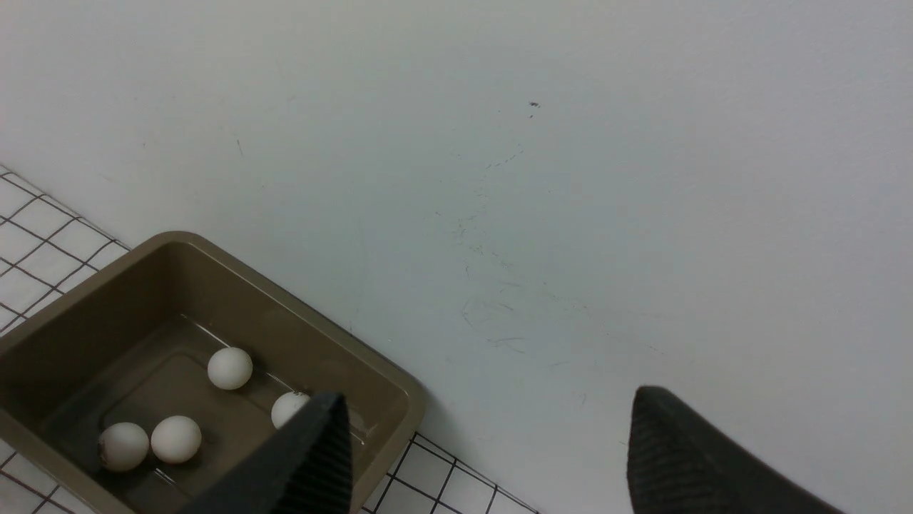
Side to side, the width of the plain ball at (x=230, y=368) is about 4 cm.
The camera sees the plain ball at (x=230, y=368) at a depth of 60 cm.
